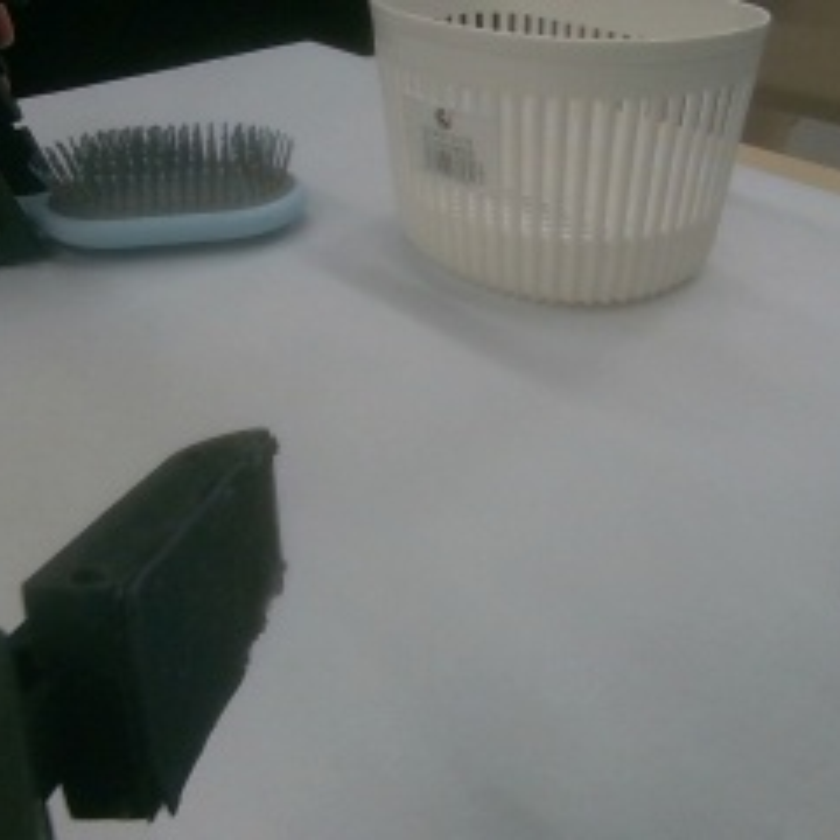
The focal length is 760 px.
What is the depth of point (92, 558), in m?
0.064
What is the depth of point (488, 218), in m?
0.296
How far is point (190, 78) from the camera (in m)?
0.543
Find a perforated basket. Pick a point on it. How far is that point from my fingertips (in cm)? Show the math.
Where the fingertips would meet: at (559, 463), depth: about 11.2 cm
Perforated basket: at (565, 103), depth: about 26.1 cm
Ahead = object depth - fingertip depth = 26.1 - 11.2 = 14.9 cm
Right of the fingertips: about 1.4 cm
Down from the fingertips: about -11.5 cm
Total distance = sqrt(ahead^2 + right^2 + down^2) = sqrt(14.9^2 + 1.4^2 + (-11.5)^2) = 18.9 cm
